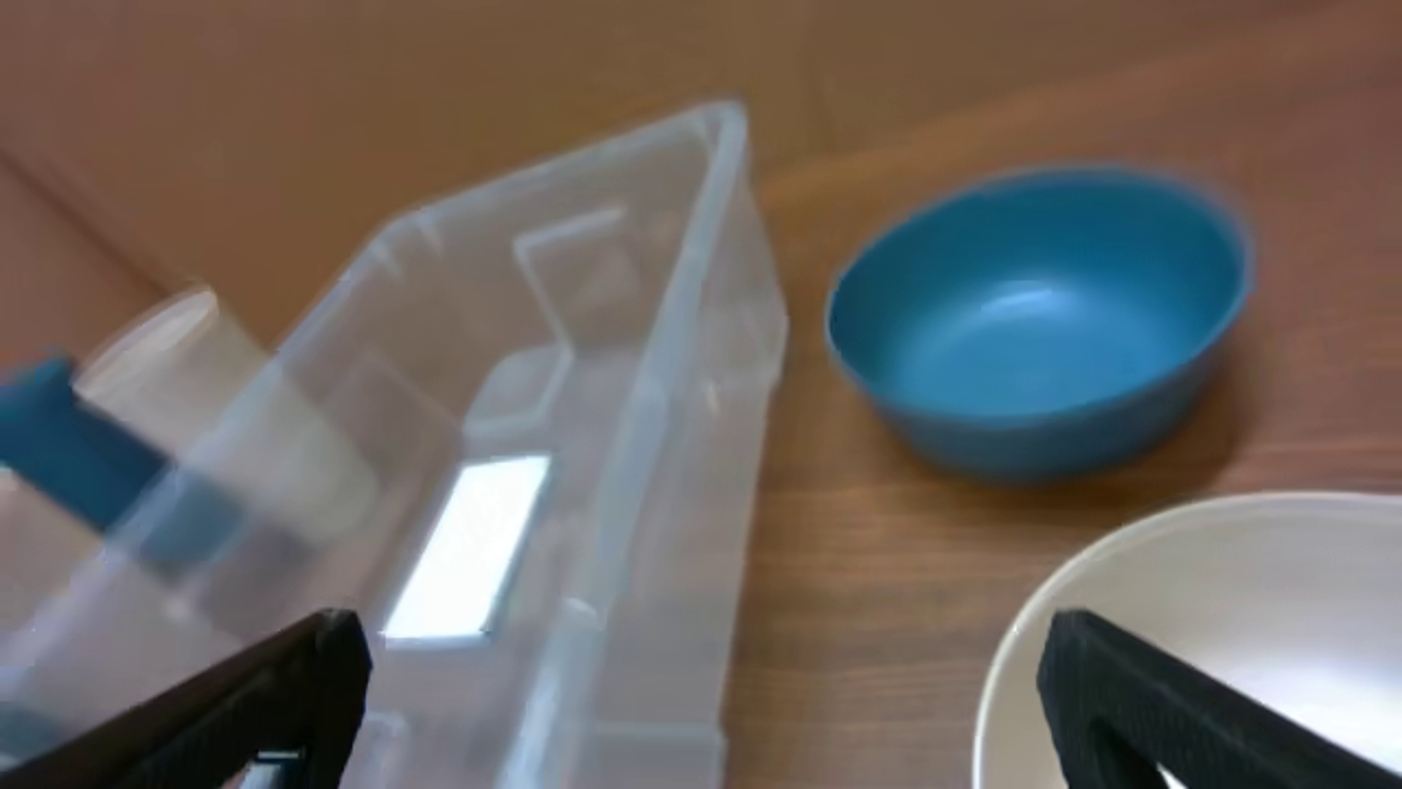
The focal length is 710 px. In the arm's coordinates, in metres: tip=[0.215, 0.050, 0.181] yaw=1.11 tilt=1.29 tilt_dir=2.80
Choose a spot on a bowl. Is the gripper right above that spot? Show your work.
Bowl: pixel (1035, 310)
Spot straight below the gripper: below the image
Gap right in the image ≈ 0.114 m
Gap up in the image ≈ 0.259 m
Image right, in the arm's axes = (cos(yaw), sin(yaw)) = (cos(1.11), sin(1.11)) = (0.445, 0.896)
Image up, in the arm's axes = (-sin(yaw), cos(yaw)) = (-0.896, 0.445)
Move = gap right × image right + gap up × image up = 0.114 × (0.445, 0.896) + 0.259 × (-0.896, 0.445) = (-0.181, 0.217) m
Goal = tip + move = (0.215, 0.050) + (-0.181, 0.217) = (0.034, 0.267) m
Distance to move = √((-0.181)² + 0.217²) = 0.283 m
Lined up (within 0.02 m)? 0.283 ≥ 0.02, so no
